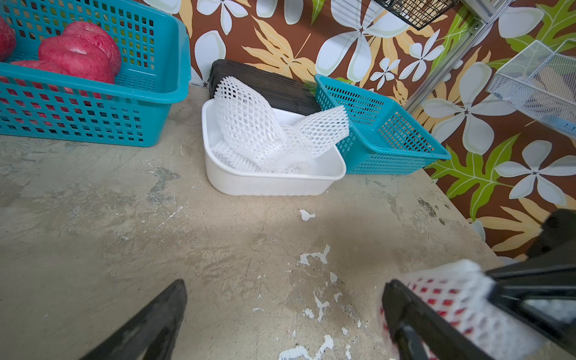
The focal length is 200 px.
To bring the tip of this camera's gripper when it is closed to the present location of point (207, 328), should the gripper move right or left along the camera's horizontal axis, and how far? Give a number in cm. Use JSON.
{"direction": "left", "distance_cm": 7.8}

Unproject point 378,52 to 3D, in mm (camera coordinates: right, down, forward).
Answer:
(263, -338, 580)

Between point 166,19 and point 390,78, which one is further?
point 390,78

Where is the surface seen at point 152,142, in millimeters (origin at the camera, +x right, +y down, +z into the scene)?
(-194, -49, 293)

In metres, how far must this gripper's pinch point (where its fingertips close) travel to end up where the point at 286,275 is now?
0.185

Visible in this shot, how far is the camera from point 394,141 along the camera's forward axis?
0.656m

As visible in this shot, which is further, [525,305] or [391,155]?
[391,155]

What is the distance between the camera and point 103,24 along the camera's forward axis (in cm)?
33.8

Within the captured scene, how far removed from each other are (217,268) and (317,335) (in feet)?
0.456

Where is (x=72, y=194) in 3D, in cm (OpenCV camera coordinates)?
(-23.8, 1.8, 22.4)

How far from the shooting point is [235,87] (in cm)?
30.2

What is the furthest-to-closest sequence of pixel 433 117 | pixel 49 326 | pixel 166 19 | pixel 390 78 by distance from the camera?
pixel 433 117 → pixel 390 78 → pixel 166 19 → pixel 49 326

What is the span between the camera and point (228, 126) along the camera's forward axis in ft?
0.937

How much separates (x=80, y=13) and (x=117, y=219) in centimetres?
33.7

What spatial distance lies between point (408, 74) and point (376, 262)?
0.624 metres

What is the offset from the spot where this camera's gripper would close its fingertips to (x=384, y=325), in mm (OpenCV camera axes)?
(89, 76, 88)

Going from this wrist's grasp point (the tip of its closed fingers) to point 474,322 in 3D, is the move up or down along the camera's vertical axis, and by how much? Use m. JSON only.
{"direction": "down", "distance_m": 0.027}

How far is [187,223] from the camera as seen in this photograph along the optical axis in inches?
10.05

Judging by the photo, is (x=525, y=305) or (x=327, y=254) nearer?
(x=525, y=305)

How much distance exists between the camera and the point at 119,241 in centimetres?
21.5

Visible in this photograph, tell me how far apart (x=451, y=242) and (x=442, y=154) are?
20.1cm

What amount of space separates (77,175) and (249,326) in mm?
258

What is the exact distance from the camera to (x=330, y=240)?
1.086 feet

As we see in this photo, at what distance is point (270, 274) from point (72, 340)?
0.589 ft

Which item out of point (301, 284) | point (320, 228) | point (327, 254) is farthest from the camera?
point (320, 228)

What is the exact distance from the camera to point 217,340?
19.8cm

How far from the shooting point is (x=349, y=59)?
567 millimetres
